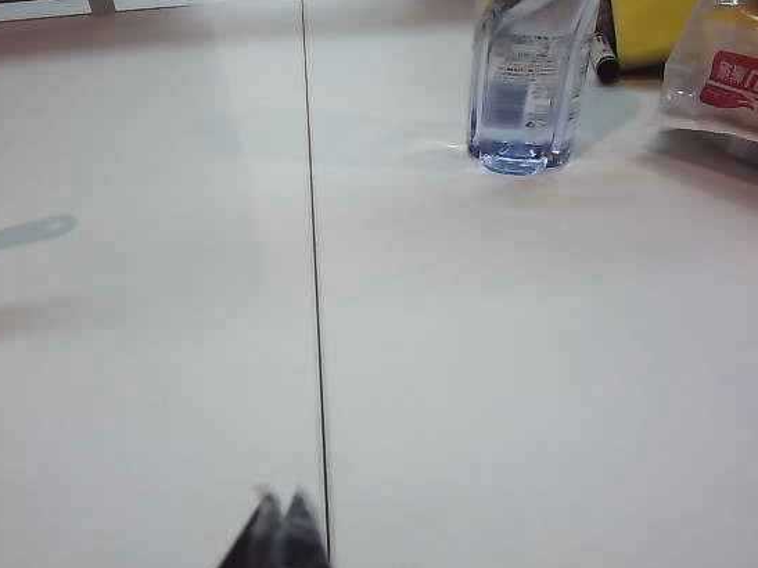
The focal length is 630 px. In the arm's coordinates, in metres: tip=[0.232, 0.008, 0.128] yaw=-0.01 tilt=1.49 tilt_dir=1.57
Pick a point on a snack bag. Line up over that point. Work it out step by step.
Snack bag: at (722, 65)
Spot straight below the gripper: below the image
Offset right in the image ≈ 0.196 m
Offset up in the image ≈ 0.274 m
Image right, in the arm's axes = (cos(yaw), sin(yaw)) = (cos(-0.01), sin(-0.01)) = (1.000, -0.010)
Image up, in the arm's axes = (-sin(yaw), cos(yaw)) = (0.010, 1.000)
Move = offset right · image right + offset up · image up = 0.196 · (1.000, -0.010) + 0.274 · (0.010, 1.000) = (0.199, 0.272) m
New position = tip + move = (0.232, 0.008) + (0.199, 0.272) = (0.431, 0.280) m
Length of the move = √(0.199² + 0.272²) = 0.337 m
Lined up before moving (within 0.02 m)? 0.337 ≥ 0.02, so no
